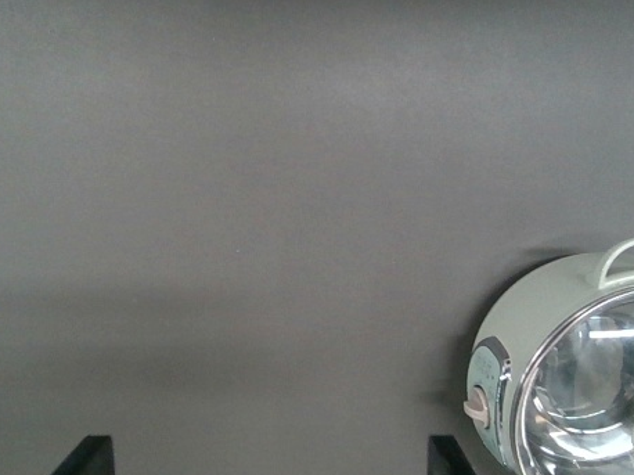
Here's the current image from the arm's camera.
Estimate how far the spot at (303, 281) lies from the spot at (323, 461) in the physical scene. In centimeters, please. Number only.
21.4
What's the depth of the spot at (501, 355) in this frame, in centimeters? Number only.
48.3
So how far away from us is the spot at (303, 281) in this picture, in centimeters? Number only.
56.5
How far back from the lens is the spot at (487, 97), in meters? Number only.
0.541
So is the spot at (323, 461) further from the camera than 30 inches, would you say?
no
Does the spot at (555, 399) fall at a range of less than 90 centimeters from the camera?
yes
